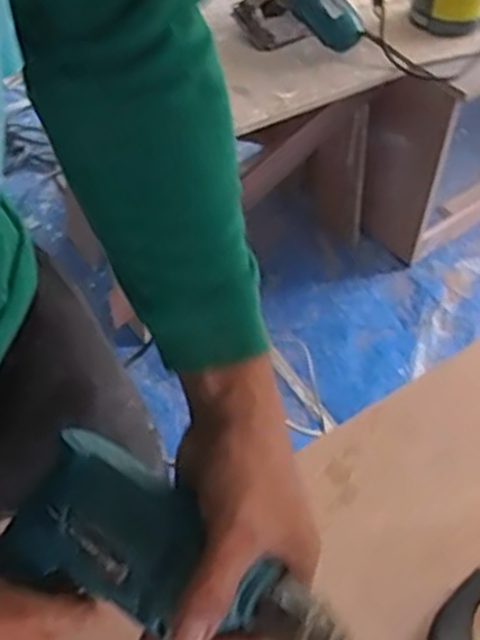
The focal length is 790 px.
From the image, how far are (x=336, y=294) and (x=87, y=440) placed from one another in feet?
4.696

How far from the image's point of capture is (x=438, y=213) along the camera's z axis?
206.1cm

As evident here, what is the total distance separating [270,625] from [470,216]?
70.79 inches

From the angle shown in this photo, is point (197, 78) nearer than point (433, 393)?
Yes

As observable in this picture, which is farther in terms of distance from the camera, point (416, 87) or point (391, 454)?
point (416, 87)

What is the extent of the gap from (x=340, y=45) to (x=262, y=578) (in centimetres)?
125.8

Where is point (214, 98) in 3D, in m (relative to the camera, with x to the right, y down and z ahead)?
(-0.015, -0.127, 0.440)

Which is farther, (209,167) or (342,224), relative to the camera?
(342,224)

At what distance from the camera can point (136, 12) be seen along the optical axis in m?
0.377

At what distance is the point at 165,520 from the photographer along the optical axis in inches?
18.54

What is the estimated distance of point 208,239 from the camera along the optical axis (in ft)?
1.469

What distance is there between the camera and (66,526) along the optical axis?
0.491 meters

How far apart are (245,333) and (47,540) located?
18.3 centimetres

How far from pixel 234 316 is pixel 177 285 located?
3.7cm

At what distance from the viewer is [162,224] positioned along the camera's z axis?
0.438 m

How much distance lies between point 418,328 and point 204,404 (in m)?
1.373

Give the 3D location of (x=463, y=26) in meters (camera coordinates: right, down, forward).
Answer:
(0.490, -0.643, 1.645)

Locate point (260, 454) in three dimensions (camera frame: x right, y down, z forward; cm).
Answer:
(1.2, 7.3, 44.8)

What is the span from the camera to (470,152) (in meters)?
2.220

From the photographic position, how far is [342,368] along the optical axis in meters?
1.720

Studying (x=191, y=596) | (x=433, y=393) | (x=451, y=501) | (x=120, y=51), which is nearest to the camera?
(x=120, y=51)

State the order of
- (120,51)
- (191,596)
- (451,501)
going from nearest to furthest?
(120,51), (191,596), (451,501)

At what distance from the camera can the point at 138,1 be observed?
1.224ft
